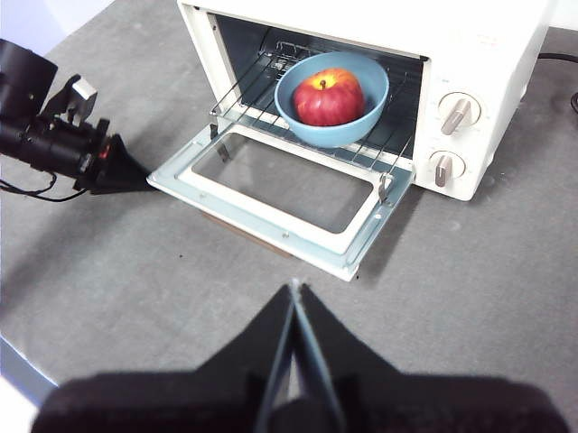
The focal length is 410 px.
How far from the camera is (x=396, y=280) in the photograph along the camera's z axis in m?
0.45

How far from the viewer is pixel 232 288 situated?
1.565 ft

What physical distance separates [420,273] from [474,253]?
0.07m

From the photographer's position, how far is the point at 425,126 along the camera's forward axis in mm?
406

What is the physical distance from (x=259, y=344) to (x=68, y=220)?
1.889ft

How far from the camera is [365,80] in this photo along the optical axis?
432 millimetres

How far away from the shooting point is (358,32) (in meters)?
0.37

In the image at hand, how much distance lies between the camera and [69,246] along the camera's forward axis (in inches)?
21.54

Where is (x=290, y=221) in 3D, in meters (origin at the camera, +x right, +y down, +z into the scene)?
(-0.007, 0.007, 0.461)

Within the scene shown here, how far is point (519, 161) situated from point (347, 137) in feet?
0.83

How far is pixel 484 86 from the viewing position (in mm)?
336

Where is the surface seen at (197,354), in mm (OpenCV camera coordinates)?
(-106, 150, 437)

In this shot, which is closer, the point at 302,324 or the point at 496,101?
the point at 302,324

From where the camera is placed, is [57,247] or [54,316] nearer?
[54,316]

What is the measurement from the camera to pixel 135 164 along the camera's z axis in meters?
0.55

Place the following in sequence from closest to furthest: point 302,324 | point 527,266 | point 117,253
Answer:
point 302,324, point 527,266, point 117,253

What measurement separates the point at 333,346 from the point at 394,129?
0.42m

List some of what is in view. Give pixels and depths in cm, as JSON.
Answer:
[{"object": "blue bowl", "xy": [333, 90], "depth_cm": 41.2}]
